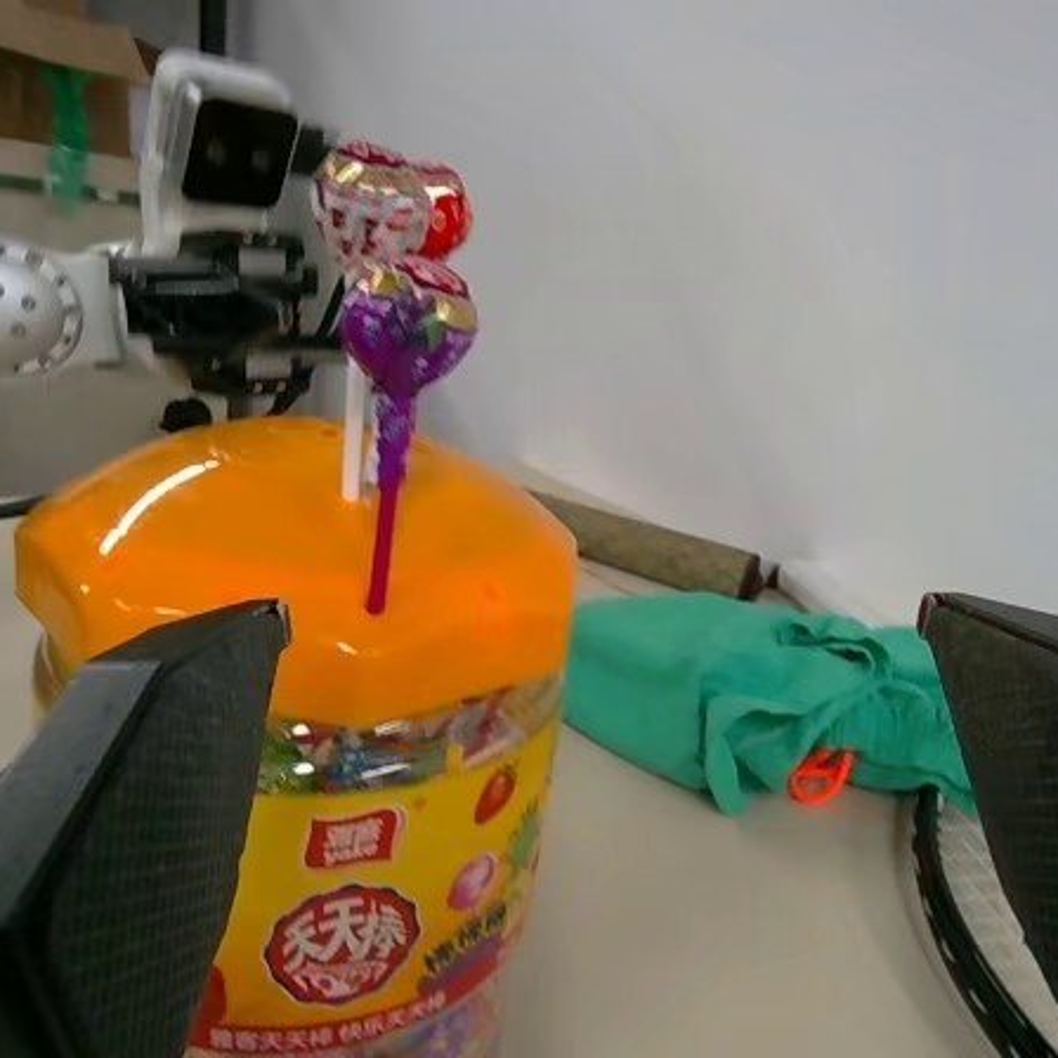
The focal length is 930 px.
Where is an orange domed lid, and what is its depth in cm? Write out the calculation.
Position in the image: (211, 518)
Edge pixels: (29, 518), (571, 617)
Size in pixels = √((571 - 29)² + (617 - 518)²) = 551 px
Physical size ≈ 12.5 cm
Distance from the camera = focal length · physical size / size in pixels = 930 · 12.5 / 551 = 21.1 cm
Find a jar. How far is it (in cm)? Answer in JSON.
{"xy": [353, 1004], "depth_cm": 22.0}
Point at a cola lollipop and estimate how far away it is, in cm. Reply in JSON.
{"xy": [409, 312], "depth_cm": 16.7}
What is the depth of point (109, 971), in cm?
6.2
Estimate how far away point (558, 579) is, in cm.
22.6
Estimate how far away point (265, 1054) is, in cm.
22.1
